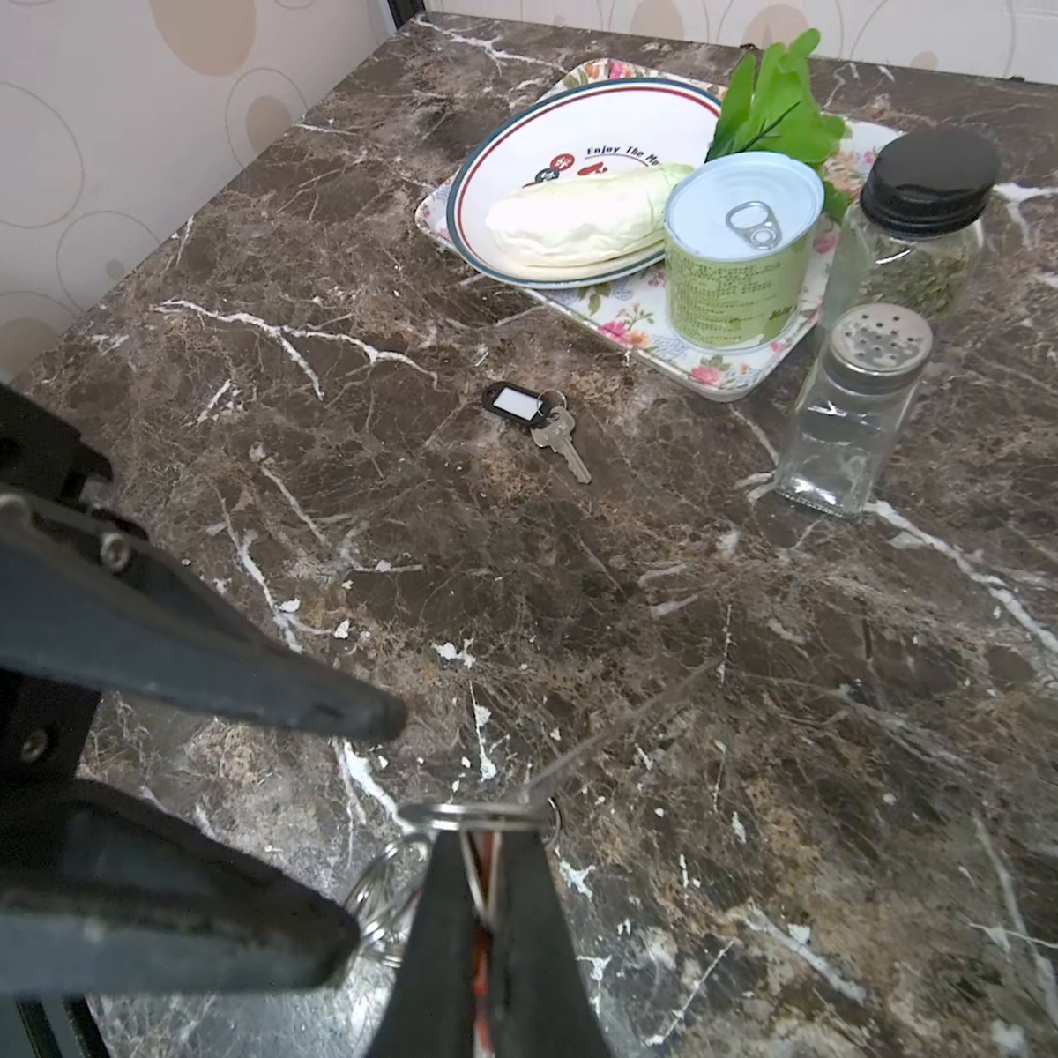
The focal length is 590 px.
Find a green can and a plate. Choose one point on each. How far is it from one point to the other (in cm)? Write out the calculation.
Green can: pixel (745, 211), depth ≈ 29.8 cm
Plate: pixel (633, 122), depth ≈ 43.4 cm
Difference across the image ≈ 13.0 cm
Depth difference = 43.4 − 29.8 = 13.6 cm
Straight-line distance = √(difference across the image² + depth difference²) = √(13.0² + 13.6²) = 18.8 cm
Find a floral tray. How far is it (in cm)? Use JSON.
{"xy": [622, 310], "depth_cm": 37.0}
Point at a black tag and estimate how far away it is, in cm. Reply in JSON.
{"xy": [521, 406], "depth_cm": 36.0}
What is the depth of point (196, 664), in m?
0.076
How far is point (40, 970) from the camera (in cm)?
6.6
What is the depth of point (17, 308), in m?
0.562
